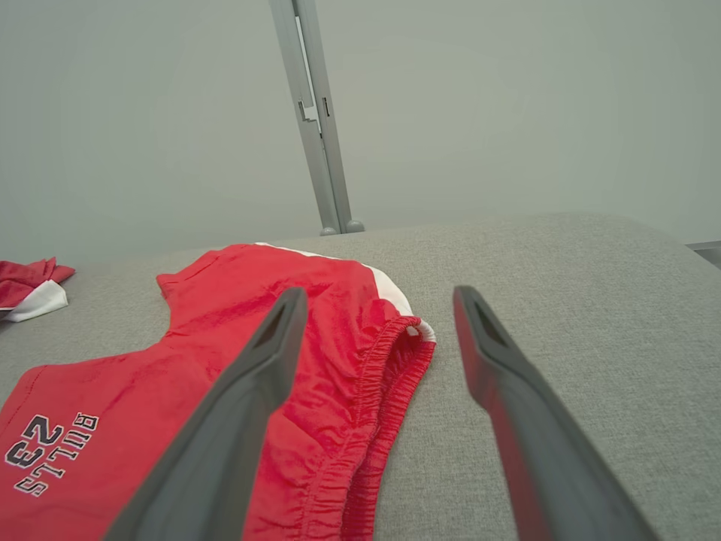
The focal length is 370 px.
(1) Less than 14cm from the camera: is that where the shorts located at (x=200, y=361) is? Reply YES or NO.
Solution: NO
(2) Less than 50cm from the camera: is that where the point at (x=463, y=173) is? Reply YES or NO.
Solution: NO
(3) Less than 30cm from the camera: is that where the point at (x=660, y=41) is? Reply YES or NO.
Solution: NO
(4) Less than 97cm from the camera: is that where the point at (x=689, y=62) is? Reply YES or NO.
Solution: YES
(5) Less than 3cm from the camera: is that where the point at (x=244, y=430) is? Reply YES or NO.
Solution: NO
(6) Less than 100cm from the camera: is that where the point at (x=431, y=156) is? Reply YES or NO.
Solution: YES
